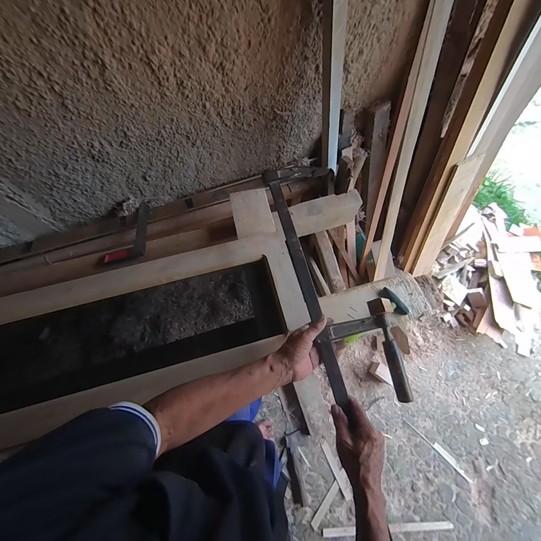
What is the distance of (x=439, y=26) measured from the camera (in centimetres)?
51.7

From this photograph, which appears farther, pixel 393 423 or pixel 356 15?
pixel 393 423

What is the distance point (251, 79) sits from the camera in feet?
2.23

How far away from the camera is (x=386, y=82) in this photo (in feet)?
2.68

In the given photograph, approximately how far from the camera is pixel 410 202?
114.9 cm

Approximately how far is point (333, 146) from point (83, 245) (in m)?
0.94

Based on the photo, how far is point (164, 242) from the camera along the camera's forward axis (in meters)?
0.76

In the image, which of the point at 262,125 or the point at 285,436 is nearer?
the point at 262,125

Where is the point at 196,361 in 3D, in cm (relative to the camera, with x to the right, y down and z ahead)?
(-17.7, 21.8, 57.1)

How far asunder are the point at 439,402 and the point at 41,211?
6.196 feet

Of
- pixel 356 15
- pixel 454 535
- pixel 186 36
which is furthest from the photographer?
pixel 454 535

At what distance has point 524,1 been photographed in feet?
1.95

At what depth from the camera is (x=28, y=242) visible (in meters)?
0.86

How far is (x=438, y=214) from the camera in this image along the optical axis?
40.18 inches

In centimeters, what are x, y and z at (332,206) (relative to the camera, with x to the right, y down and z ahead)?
(20.8, -21.4, 80.3)

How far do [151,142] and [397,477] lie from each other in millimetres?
1689

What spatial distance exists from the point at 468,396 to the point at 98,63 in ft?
6.22

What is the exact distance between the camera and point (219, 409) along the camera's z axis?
1.290 feet

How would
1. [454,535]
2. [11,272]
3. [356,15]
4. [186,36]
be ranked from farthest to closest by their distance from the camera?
[454,535] > [11,272] > [356,15] > [186,36]

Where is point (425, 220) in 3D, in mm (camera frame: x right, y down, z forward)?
(685, -222, 1052)

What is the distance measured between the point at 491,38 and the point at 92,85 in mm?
1046

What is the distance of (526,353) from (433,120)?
4.226ft
